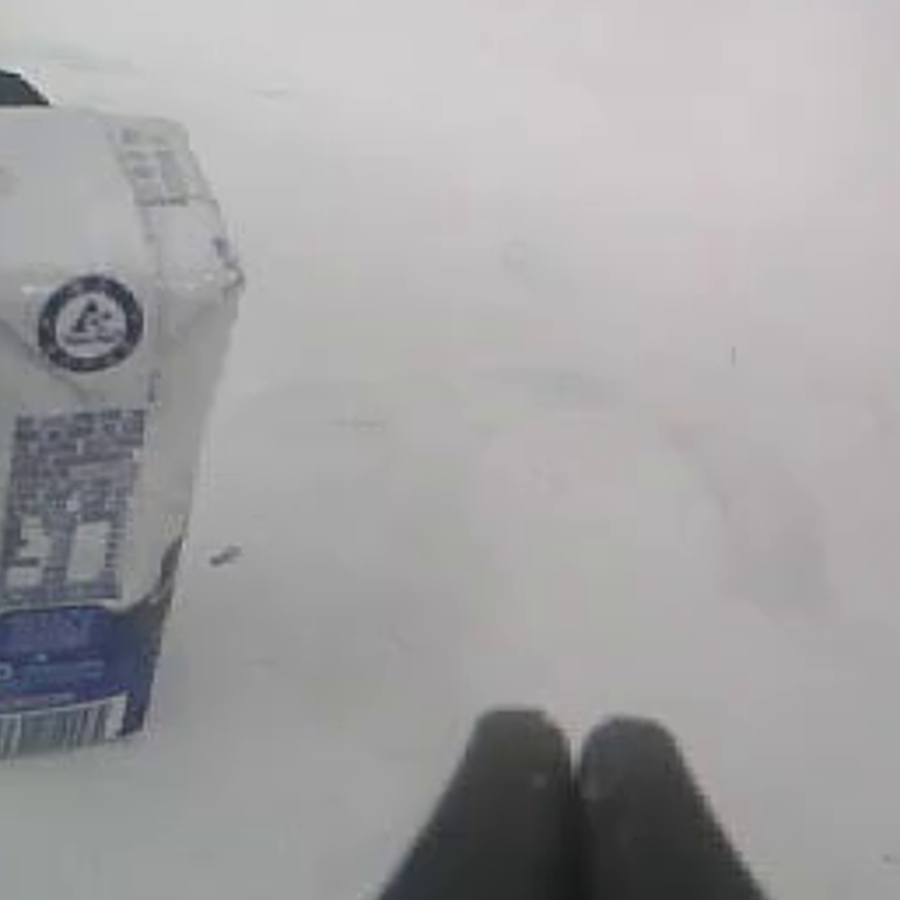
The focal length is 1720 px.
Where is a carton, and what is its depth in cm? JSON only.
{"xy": [36, 432], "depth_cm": 24.8}
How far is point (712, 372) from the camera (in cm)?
44.9
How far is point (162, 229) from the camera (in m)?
0.251
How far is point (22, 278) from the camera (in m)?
0.235
